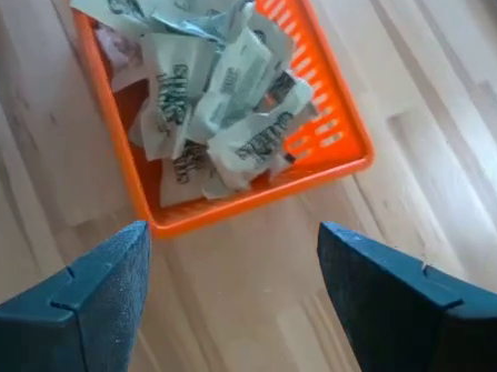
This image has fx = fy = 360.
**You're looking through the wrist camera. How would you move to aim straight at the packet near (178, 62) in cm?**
left by 2.2 cm, then up by 4.5 cm

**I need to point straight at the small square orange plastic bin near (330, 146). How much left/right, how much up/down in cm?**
right by 5.4 cm, then up by 0.4 cm

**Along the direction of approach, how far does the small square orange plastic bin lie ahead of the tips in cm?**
8.3 cm

